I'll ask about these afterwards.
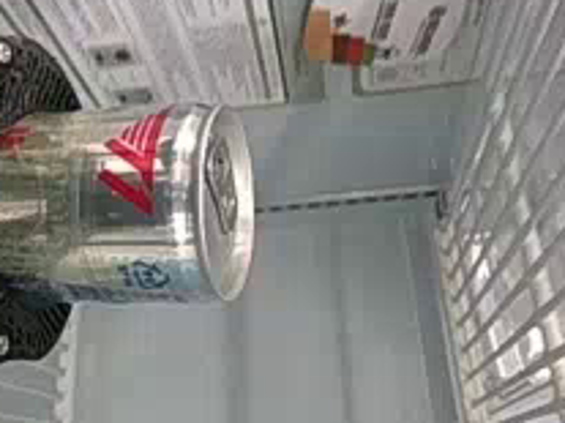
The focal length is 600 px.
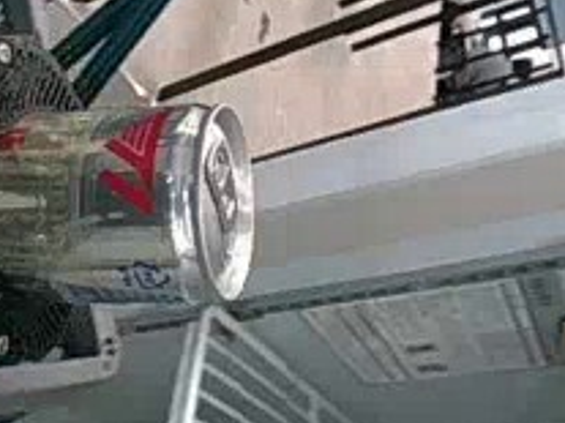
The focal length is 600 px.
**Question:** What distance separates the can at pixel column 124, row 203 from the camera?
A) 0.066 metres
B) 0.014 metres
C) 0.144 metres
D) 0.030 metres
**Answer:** C)

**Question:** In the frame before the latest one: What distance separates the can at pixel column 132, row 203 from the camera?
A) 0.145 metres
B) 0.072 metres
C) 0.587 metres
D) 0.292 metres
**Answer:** A)

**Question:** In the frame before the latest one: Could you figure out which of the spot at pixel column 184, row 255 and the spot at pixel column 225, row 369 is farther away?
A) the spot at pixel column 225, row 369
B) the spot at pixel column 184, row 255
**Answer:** A)

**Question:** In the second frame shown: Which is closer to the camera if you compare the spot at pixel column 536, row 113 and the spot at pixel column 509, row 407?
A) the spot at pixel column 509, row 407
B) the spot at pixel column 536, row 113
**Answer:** B)

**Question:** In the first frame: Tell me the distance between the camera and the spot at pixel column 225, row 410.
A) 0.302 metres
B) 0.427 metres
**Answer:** B)

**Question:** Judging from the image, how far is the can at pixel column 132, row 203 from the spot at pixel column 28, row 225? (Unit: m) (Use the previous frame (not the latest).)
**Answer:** 0.029 metres.

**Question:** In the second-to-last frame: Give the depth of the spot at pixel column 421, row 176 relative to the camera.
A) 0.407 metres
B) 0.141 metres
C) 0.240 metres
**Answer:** A)

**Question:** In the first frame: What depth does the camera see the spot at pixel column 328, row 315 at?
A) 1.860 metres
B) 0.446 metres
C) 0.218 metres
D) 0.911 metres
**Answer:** B)

